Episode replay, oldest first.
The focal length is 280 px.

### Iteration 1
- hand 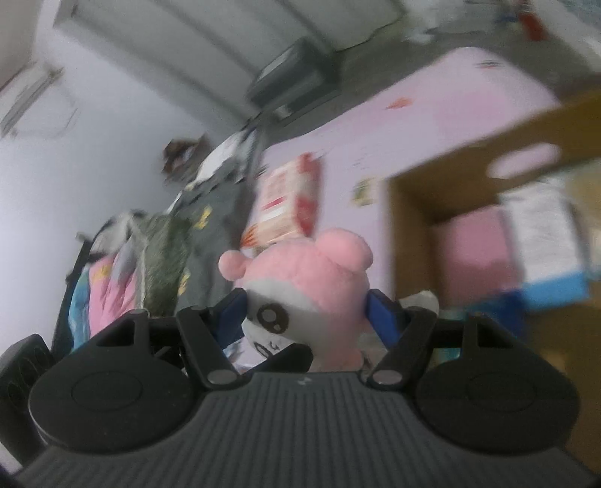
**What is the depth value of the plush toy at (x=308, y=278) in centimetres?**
11

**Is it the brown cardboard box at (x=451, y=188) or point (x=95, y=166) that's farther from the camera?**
point (x=95, y=166)

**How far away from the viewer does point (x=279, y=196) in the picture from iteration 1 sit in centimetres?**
51


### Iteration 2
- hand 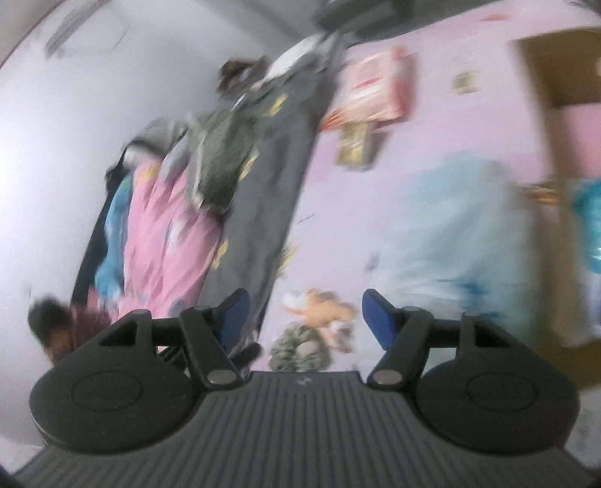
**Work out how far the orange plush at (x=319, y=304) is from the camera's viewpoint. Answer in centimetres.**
36

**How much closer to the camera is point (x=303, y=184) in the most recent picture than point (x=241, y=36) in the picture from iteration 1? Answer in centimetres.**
137

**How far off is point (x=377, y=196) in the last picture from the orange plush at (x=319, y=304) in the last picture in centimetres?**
16

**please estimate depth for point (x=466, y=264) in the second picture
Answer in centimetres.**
15

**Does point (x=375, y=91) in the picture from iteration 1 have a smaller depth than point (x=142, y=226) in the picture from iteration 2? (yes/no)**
No

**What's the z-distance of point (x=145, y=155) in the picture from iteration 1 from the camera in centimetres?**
265

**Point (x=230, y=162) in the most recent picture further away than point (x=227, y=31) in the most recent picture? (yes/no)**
No

